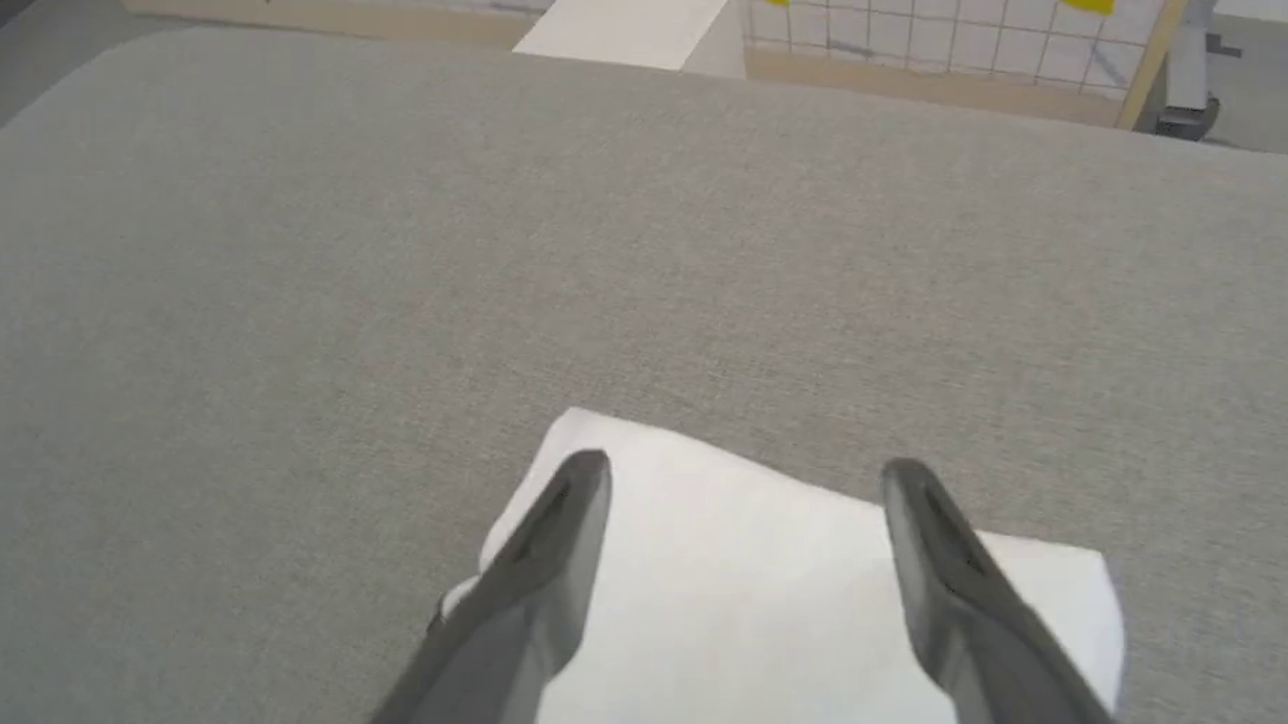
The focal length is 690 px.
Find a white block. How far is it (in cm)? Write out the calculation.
Position in the image: (627, 20)
Endpoints: (547, 10), (742, 33)
Size in the image = sqrt((742 - 547)^2 + (33 - 10)^2) = 196 px
Actual size ≈ 24.5 cm
Distance from the camera = focal length * actual size / size in the image = 690 * 24.5 / 196 = 86.2 cm
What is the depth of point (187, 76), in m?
0.455
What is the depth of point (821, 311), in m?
0.266
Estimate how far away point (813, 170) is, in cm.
31.3
